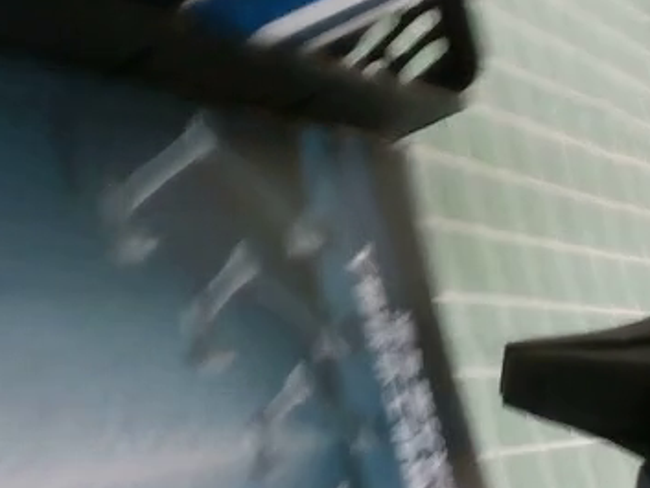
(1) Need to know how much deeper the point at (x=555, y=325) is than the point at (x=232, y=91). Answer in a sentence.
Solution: The depth offset of the point at (x=555, y=325) relative to the point at (x=232, y=91) is 28 centimetres.
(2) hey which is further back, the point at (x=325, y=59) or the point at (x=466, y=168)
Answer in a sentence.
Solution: In this photo, of the point at (x=325, y=59) and the point at (x=466, y=168), the more distant one is the point at (x=466, y=168).
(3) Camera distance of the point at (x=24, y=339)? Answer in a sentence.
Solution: Along the camera's viewing axis, the point at (x=24, y=339) is 26 centimetres out.
